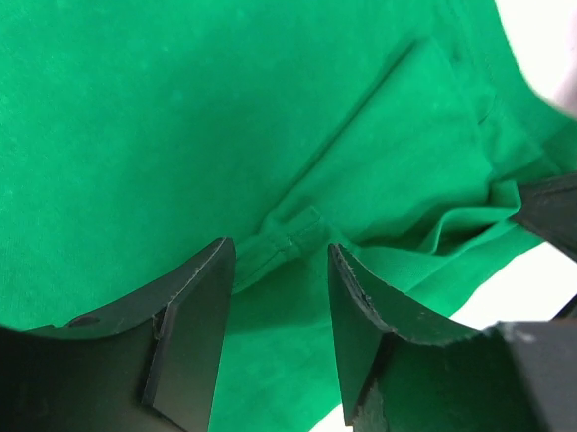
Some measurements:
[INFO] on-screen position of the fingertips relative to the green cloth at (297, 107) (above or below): below
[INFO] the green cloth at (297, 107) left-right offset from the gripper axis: right by 6 millimeters
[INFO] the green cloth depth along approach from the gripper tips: 54 millimeters
